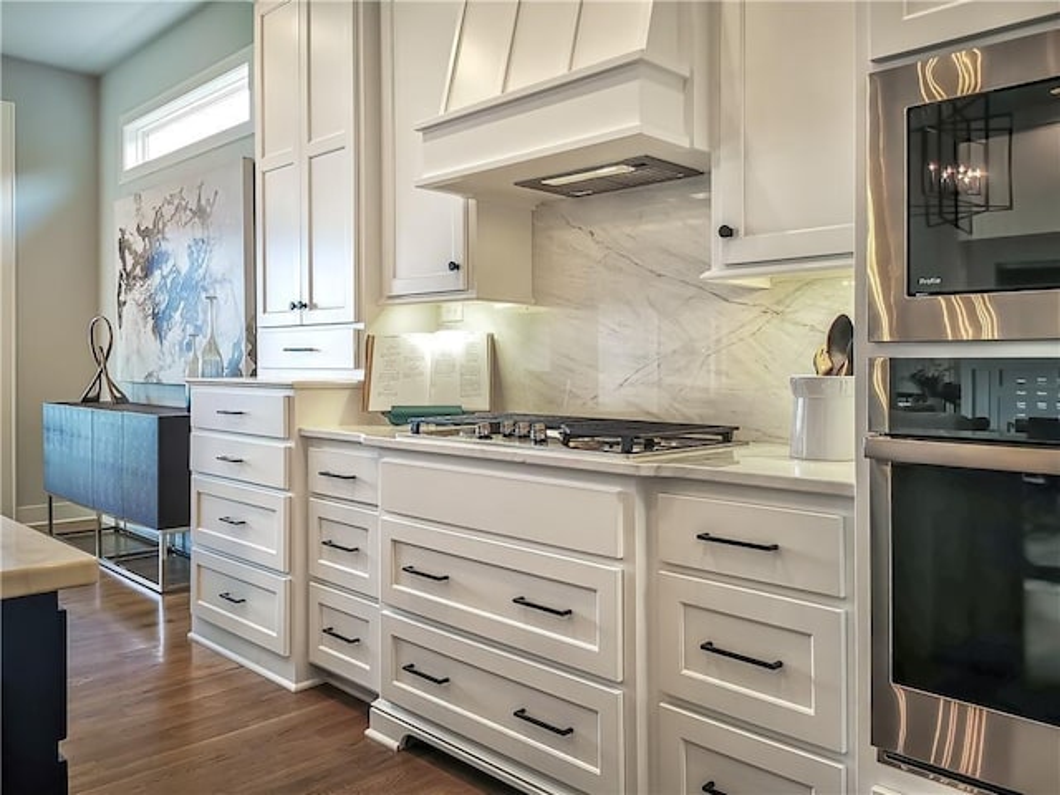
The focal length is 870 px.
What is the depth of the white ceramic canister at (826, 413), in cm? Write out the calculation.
Opposite edges: (822, 376), (822, 461)
True size ≈ 19.7 cm
Apparent size = 461 - 376 = 85 px
Depth = focal length × true size / apparent size = 870 × 19.7 / 85 = 201.6 cm
